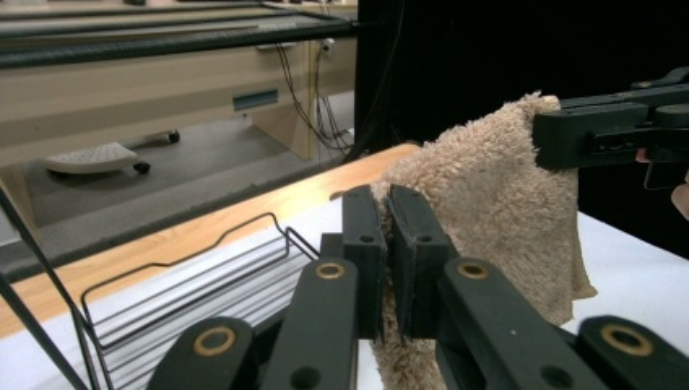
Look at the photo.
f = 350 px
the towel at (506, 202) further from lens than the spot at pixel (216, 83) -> No
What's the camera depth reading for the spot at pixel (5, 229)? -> Maybe 1122mm.
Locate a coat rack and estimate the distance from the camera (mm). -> I don't see any coat rack in this image.
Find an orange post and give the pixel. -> This photo doesn't show any orange post.
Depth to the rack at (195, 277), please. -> Roughly 385mm from the viewpoint.
